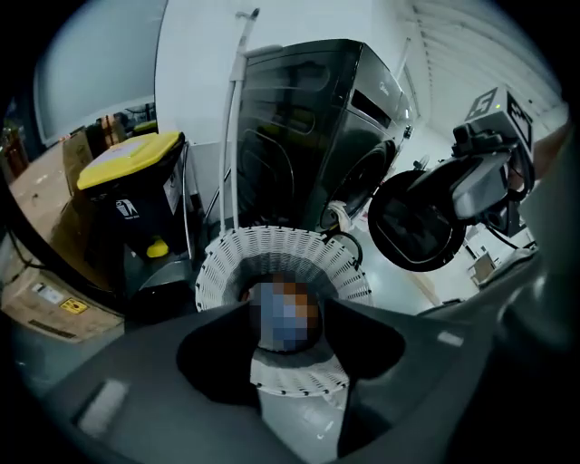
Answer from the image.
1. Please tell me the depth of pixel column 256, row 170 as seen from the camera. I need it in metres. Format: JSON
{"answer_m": 0.481}
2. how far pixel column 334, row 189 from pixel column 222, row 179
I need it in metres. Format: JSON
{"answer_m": 0.372}
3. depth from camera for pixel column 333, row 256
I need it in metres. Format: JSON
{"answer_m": 0.412}
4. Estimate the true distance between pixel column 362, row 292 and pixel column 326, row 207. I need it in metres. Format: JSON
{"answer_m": 0.272}
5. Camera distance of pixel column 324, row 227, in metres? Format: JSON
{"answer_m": 0.581}
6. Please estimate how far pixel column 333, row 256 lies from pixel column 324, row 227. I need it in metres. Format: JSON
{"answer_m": 0.196}
